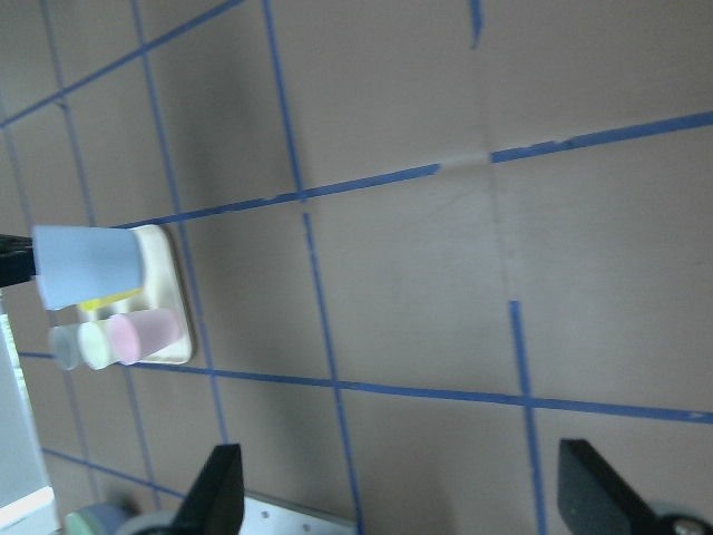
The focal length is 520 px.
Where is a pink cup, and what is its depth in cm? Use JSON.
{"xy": [142, 333], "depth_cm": 74.6}
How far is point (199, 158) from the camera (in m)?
0.710
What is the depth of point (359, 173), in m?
0.569
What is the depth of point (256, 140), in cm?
64.5
